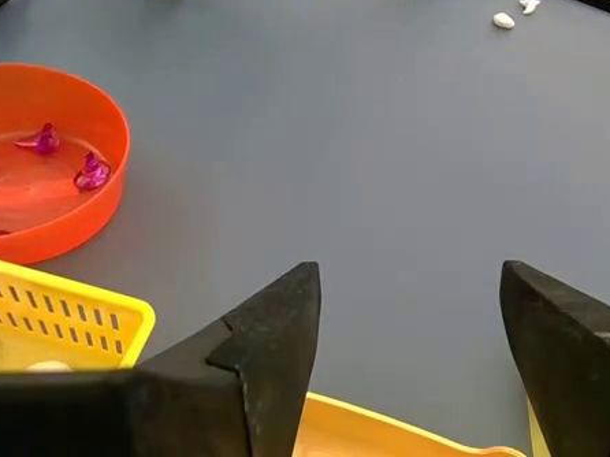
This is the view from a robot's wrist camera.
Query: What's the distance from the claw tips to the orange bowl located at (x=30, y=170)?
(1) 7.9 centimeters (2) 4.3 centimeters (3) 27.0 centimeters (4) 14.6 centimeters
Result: 3
